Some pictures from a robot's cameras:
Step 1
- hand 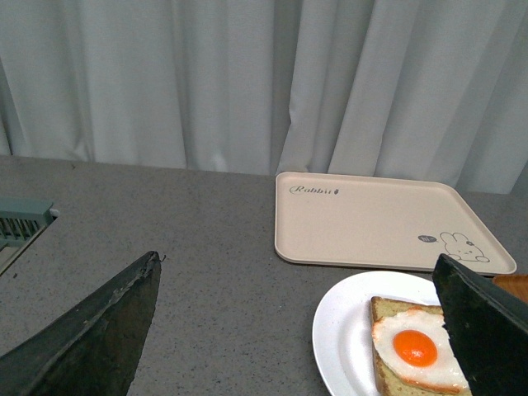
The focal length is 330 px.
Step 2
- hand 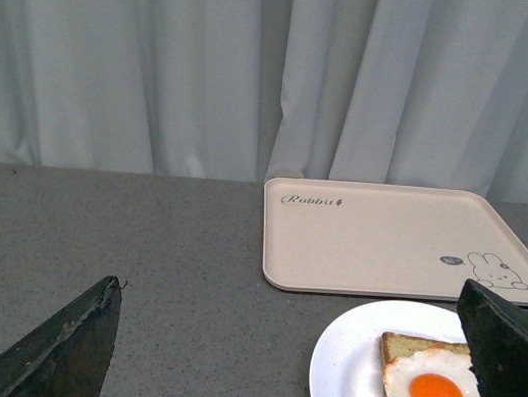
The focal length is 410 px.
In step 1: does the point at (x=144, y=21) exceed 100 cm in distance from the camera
no
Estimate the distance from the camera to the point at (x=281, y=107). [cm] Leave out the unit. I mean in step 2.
62.8
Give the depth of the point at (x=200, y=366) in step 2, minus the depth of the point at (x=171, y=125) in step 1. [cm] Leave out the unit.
-28.0
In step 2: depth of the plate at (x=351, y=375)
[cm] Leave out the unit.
37.7
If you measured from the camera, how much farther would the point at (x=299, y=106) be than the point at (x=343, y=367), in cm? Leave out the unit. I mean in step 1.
26.9
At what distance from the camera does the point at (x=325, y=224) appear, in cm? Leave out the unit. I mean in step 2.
61.7
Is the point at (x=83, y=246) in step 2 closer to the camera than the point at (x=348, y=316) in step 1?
no
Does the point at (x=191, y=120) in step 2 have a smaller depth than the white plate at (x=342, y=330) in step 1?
no
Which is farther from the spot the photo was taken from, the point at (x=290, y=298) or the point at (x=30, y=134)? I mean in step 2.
point at (x=30, y=134)
